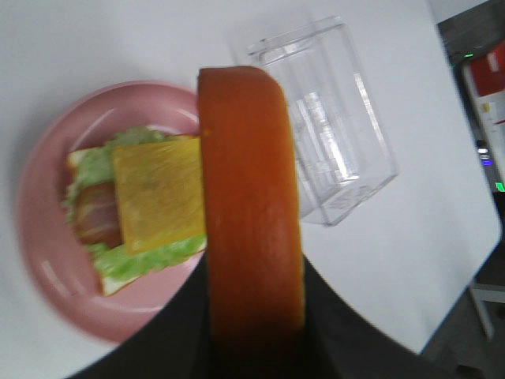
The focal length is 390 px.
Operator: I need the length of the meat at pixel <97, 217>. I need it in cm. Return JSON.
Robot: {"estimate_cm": 4.0}
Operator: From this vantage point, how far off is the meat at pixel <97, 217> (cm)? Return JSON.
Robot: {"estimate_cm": 27.9}
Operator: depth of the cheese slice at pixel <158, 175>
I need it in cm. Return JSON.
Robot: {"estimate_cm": 30.3}
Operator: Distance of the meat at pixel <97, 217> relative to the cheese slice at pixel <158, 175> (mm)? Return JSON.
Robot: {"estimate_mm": 54}
